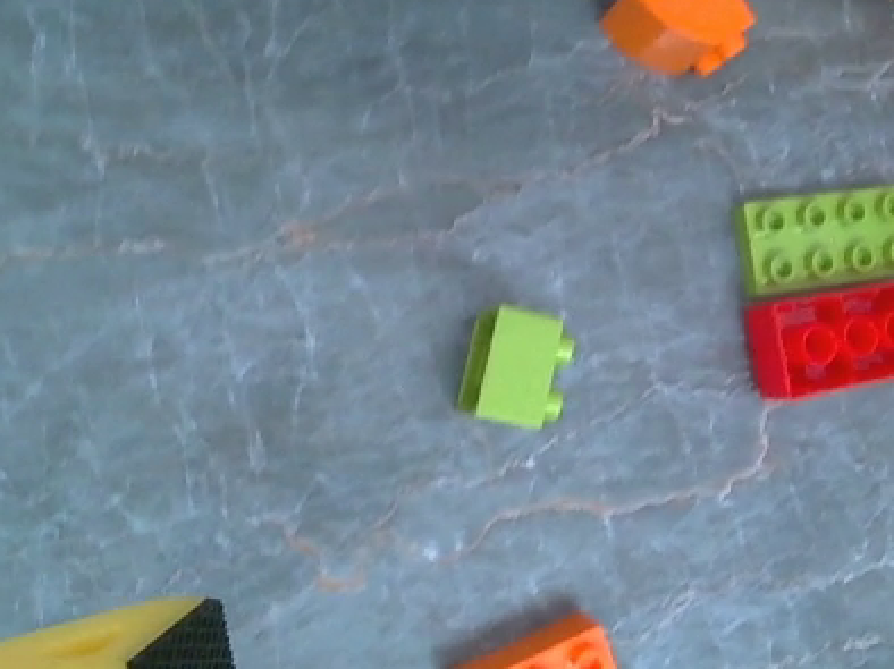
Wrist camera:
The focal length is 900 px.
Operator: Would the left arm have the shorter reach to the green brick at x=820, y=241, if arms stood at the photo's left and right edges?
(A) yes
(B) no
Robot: (B) no
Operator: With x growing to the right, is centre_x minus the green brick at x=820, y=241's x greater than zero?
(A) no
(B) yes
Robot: (A) no
